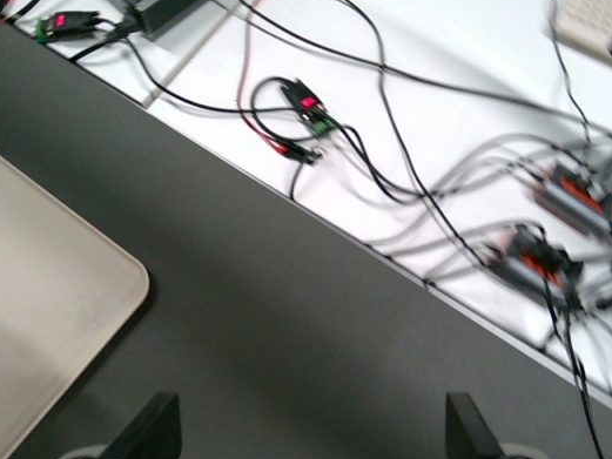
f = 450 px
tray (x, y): (x=26, y=317)
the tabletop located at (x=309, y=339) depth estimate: 0.508 m
